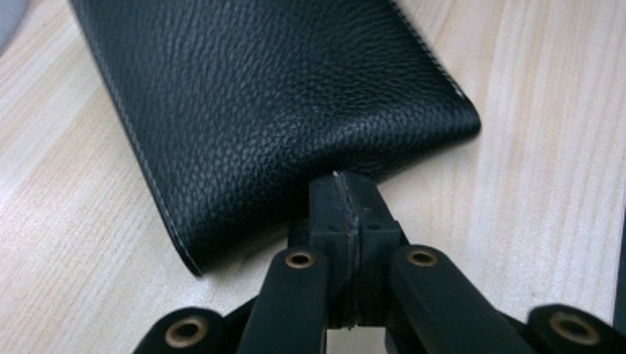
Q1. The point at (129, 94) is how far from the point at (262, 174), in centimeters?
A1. 4.5

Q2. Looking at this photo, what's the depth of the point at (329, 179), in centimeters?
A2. 9.0

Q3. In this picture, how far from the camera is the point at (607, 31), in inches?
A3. 5.4

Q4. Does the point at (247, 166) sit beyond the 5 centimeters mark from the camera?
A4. yes

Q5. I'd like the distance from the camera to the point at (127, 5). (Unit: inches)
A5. 4.1

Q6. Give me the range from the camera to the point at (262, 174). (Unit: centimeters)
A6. 8.8

